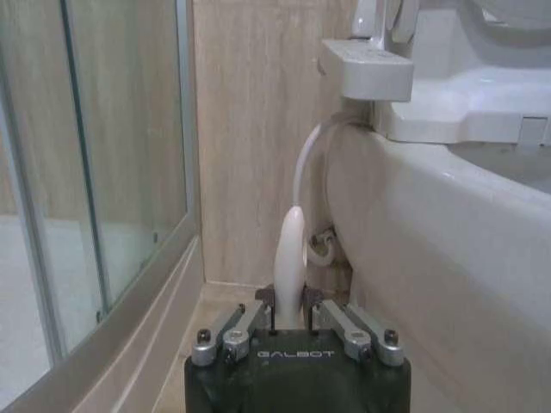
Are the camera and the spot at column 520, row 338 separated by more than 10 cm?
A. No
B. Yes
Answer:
B.
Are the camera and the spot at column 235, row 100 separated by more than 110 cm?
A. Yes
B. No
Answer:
B.
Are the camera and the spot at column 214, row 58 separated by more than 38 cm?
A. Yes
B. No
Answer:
A.
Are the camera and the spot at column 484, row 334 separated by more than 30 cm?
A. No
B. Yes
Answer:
A.
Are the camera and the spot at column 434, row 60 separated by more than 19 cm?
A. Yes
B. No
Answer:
A.
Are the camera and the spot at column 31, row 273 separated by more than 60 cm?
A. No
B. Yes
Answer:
A.
